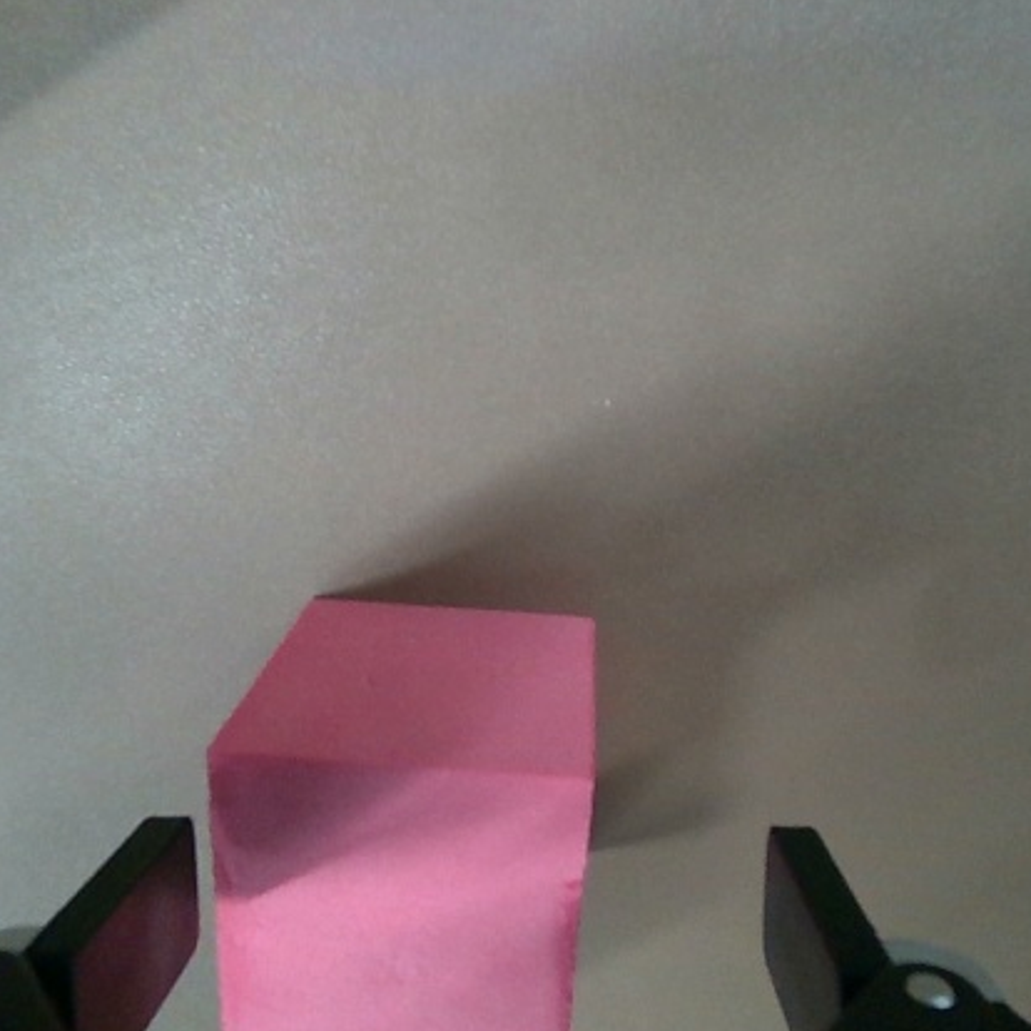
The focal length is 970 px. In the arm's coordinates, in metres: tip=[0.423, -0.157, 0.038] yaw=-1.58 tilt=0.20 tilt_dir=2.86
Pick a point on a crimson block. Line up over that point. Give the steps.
Crimson block: at (407, 835)
Spot straight below the gripper: (482, 873)
Error right in the picture ≈ -0.010 m
Error up in the picture ≈ 0.016 m
Picture right, in the arm's axes = (cos(yaw), sin(yaw)) = (cos(-1.58), sin(-1.58)) = (-0.009, -1.000)
Picture up, in the arm's axes = (-sin(yaw), cos(yaw)) = (1.000, -0.009)
Move = error right × picture right + error up × picture up = -0.010 × (-0.009, -1.000) + 0.016 × (1.000, -0.009) = (0.016, 0.010) m
Target = tip + move = (0.423, -0.157) + (0.016, 0.010) = (0.439, -0.147) m
Distance to move = √(0.016² + 0.010²) = 0.019 m
Lined up before the move (within 0.02 m)? 0.019 < 0.02, so yes
